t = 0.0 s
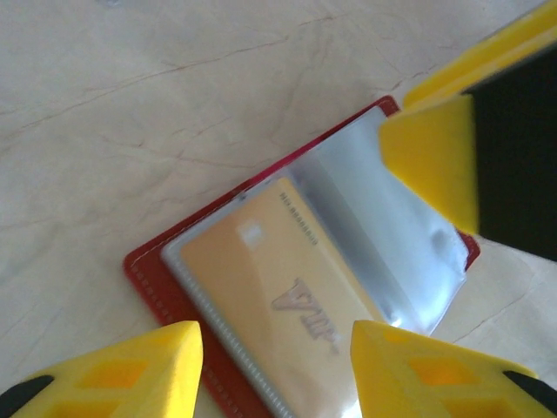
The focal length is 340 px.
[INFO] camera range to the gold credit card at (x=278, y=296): 127 mm
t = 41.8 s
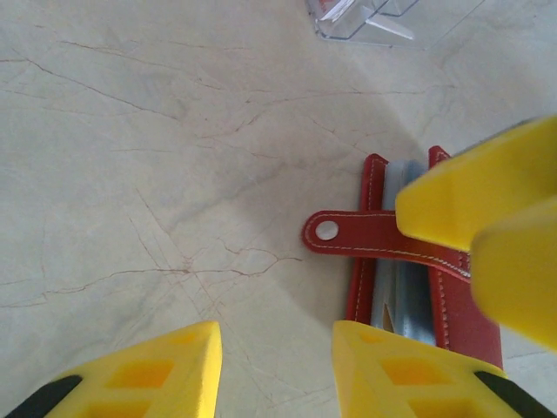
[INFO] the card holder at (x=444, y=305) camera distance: 123 mm
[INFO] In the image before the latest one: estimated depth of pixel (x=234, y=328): 118 mm
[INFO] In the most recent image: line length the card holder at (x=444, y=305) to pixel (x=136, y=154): 132 mm
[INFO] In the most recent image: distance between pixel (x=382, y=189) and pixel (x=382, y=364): 126 mm
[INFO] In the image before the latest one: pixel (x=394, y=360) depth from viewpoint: 67 mm
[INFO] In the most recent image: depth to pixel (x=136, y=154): 139 mm
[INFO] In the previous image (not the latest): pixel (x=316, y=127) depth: 167 mm
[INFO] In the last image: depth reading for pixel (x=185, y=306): 129 mm
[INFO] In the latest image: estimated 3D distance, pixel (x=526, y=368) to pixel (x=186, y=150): 222 mm
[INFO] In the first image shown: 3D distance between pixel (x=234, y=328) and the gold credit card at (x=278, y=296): 20 mm
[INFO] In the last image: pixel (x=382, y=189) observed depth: 181 mm
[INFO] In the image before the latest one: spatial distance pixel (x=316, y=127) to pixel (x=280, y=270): 76 mm
